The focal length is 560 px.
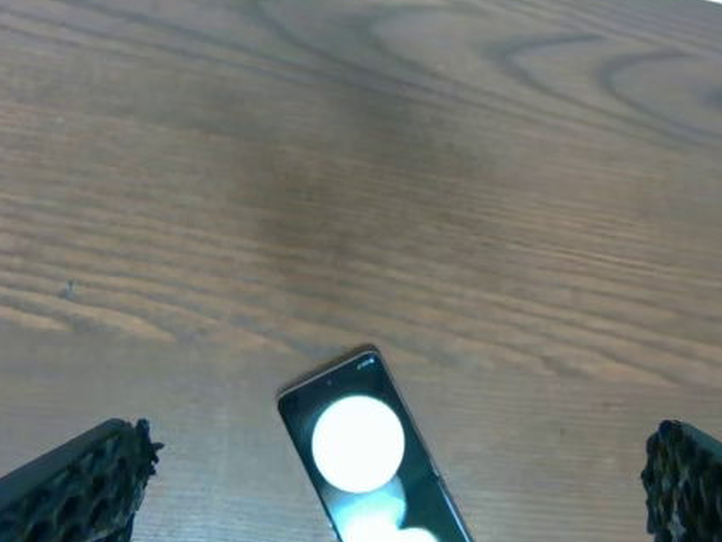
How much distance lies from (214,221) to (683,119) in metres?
0.39

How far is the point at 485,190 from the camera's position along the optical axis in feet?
1.33

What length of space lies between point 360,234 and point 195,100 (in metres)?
0.15

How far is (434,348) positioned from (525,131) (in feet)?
0.60

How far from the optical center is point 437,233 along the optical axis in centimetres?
39.1

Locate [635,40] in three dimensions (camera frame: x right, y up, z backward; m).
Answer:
(0.237, 0.199, -0.459)

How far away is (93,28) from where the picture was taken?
39.5 centimetres

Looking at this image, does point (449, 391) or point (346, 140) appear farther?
point (346, 140)

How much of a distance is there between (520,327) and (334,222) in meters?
0.15

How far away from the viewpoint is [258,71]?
0.40 metres

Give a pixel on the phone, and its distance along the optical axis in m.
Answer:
[361, 461], 0.340 m

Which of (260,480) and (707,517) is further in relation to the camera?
(260,480)

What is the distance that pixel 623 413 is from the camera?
0.38 m

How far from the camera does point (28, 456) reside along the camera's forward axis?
0.33m

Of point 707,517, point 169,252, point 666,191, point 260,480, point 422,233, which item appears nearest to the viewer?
point 707,517

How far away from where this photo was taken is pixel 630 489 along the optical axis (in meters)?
0.36

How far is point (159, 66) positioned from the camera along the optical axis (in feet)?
1.29

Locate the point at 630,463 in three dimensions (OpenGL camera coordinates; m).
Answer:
(0.182, -0.131, -0.368)
